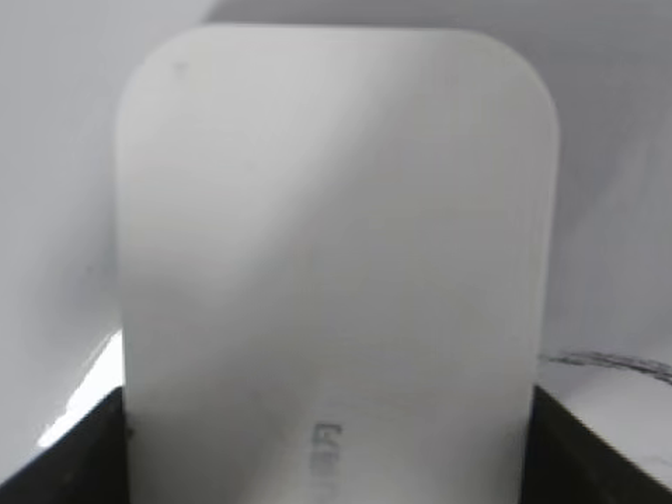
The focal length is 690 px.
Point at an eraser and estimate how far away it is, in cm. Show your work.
Position in the image: (333, 229)
Opposite edges: (124, 336), (539, 336)
Size in pixels = 539 − 124 = 415 px
Actual size ≈ 6.1 cm
Depth = focal length × actual size / size in pixels = 690 × 6.1 / 415 = 10.1 cm
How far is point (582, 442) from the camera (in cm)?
9.4
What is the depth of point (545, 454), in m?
0.095
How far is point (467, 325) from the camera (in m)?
0.100
